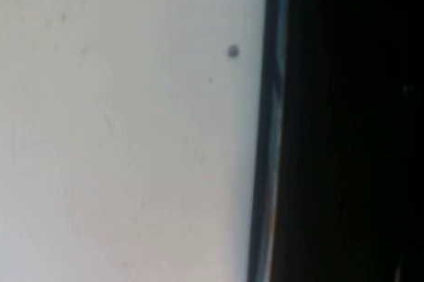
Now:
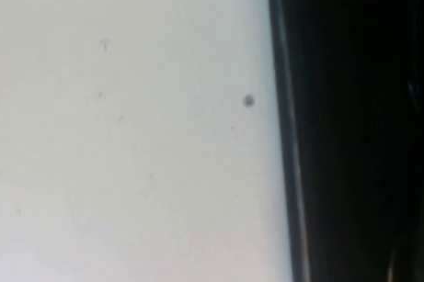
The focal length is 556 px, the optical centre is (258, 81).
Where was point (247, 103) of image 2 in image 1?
[231, 54]
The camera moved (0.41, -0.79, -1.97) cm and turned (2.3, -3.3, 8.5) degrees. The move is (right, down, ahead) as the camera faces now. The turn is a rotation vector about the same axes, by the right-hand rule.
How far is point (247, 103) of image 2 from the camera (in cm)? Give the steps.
In image 1: (231, 54)
Lens distortion: small
Corrected for the turn = (231, 54) rotated by (-2.3, 3.3, -8.5) degrees = (261, 78)
Disparity in y = 78 - 103 = -25 px
Pixels from centre = 78 - 81 = -3 px
Depth = (focal length · move down - pixels from centre · move ahead) / disparity = (556 · (-0.79) - (-3) · (-1.97)) / (-25) = (-439.24 - 5.91) / (-25) = -445.15 / (-25) = 17.8 cm
